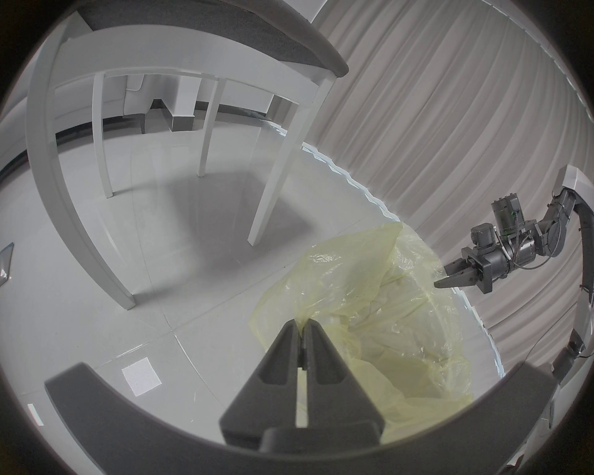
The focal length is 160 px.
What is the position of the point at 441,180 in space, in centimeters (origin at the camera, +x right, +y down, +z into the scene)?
(107.1, -43.7, 91.0)

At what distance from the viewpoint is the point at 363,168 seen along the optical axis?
4.141ft

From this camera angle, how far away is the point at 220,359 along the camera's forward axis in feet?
0.760

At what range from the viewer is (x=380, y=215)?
1.119 metres

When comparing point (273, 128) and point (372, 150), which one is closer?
point (372, 150)

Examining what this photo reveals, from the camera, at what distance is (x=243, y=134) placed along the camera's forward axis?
104.0 cm

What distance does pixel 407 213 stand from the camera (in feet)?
3.804

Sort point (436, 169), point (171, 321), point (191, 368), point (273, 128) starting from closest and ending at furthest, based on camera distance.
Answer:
1. point (191, 368)
2. point (171, 321)
3. point (436, 169)
4. point (273, 128)

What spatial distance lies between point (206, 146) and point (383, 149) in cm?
127.8

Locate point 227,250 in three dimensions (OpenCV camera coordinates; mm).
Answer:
(-182, 33, 392)

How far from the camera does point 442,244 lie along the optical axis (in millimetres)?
1013

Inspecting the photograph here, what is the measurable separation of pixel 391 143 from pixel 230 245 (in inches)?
54.78

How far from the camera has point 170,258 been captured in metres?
0.305

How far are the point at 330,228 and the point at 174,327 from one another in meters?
0.622

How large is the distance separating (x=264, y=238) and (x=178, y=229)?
0.801ft

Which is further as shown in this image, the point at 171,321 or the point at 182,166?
the point at 182,166

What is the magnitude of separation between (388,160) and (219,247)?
1.394 metres

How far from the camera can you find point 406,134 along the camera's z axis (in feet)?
3.236

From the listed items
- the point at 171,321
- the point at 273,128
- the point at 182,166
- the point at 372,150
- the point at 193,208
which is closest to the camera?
the point at 171,321

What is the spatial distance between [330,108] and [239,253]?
1599 mm

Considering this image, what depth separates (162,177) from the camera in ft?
1.448

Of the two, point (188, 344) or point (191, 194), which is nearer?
point (188, 344)

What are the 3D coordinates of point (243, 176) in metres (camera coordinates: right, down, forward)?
(-0.242, -0.270, 0.654)
